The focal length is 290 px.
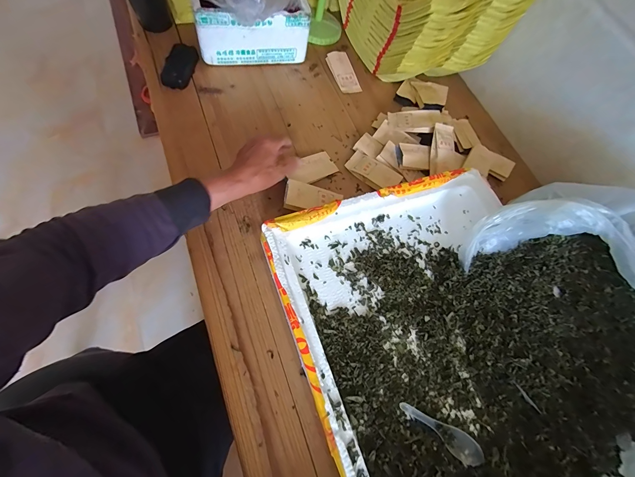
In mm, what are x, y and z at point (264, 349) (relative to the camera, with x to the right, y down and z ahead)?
(-79, 164, 434)

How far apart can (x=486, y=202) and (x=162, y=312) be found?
37.11 inches

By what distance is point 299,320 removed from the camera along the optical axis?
41.0 cm

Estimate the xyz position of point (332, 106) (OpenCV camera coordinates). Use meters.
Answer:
(0.032, -0.291, 0.645)

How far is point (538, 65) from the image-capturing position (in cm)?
60.5

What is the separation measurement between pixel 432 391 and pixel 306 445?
0.638ft

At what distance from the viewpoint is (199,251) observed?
1.539 feet

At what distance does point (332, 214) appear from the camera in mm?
487

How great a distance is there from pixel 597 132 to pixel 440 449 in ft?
2.050

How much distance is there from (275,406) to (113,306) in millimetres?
750

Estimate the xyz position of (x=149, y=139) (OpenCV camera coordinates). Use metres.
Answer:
(-0.655, -0.385, 1.140)

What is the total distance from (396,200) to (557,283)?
0.989 ft

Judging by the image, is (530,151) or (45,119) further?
(45,119)

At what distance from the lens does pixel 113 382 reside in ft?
1.403

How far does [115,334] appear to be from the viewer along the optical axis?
0.870m

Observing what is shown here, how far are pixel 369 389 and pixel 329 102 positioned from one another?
0.570 m

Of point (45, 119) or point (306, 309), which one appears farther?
point (45, 119)

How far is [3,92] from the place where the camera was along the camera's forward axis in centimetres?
118.4

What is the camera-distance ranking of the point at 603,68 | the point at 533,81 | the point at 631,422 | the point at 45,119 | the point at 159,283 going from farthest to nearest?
the point at 45,119
the point at 159,283
the point at 533,81
the point at 603,68
the point at 631,422

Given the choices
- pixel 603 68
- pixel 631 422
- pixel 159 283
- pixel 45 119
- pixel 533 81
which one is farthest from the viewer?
pixel 45 119

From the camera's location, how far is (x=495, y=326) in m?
0.452

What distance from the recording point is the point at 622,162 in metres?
0.525

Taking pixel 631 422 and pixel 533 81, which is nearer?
pixel 631 422
